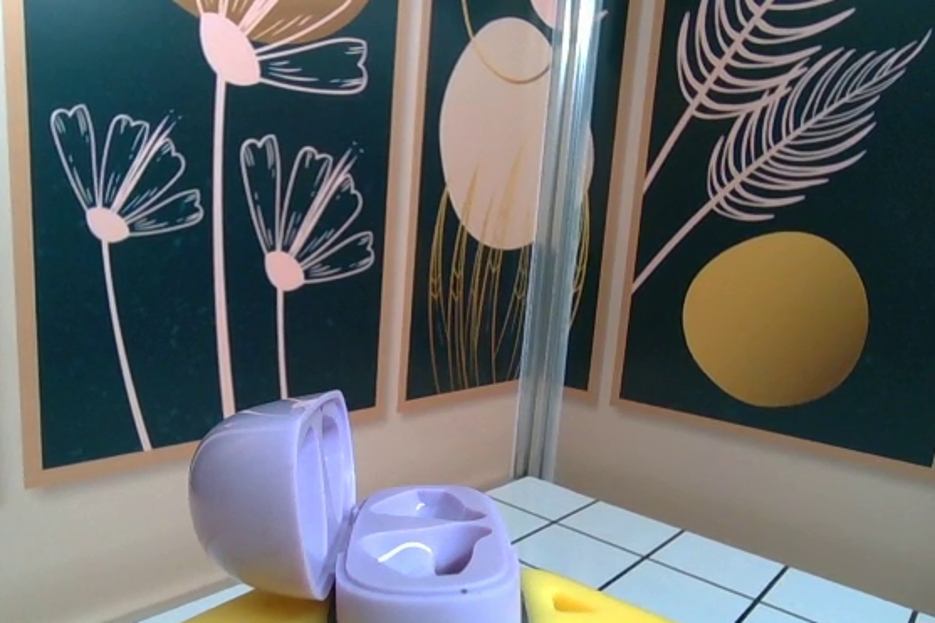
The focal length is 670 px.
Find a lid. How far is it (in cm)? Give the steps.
Position in the image: (274, 486)
Edge pixels: (272, 403), (272, 591)
Apparent size = 591 − 403 = 188 px
Actual size ≈ 2.2 cm
Distance from the camera = focal length × actual size / apparent size = 670 × 2.2 / 188 = 7.8 cm
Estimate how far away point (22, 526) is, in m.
0.440
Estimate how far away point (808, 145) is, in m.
0.641
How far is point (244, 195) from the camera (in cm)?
52.0
